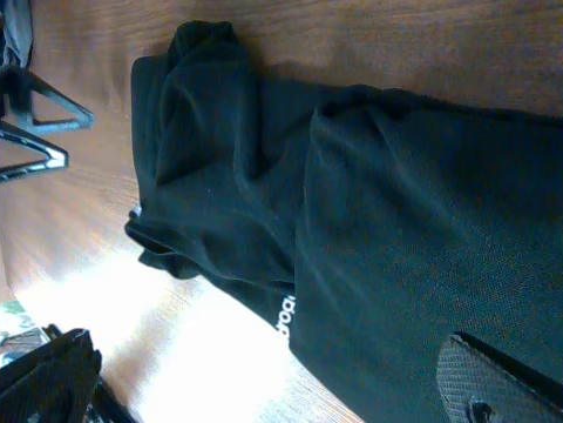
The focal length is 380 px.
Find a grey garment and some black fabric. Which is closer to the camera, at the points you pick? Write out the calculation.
Grey garment: at (19, 40), depth ≈ 53.9 cm
Black fabric: at (407, 209), depth ≈ 16.3 cm
Depths: 16.3 < 53.9
Closer to the camera: black fabric
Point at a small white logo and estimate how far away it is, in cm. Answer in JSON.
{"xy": [287, 304], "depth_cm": 24.5}
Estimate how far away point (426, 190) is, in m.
0.154
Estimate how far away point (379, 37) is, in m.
0.195
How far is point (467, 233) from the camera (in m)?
0.147
